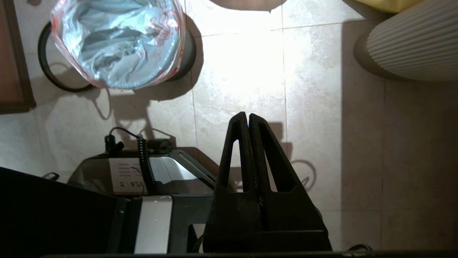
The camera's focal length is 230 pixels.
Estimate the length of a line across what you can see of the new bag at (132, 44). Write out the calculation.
Physical span ~ 28.8 cm
Edges: (55, 44), (184, 44)
Apparent span = 184 - 55 = 129 px
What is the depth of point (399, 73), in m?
0.598
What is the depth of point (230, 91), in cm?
76.6
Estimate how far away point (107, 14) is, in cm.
57.4
